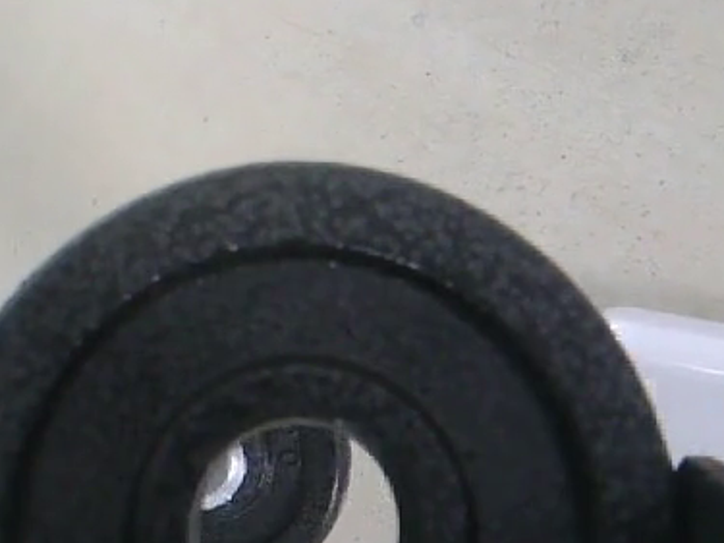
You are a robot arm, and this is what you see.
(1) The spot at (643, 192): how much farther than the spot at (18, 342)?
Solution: 28.5 centimeters.
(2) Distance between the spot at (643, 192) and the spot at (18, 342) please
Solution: 32.2 centimeters.
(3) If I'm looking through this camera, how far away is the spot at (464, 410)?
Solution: 10.3 centimeters.
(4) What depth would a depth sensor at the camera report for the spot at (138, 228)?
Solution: 9.7 centimeters.
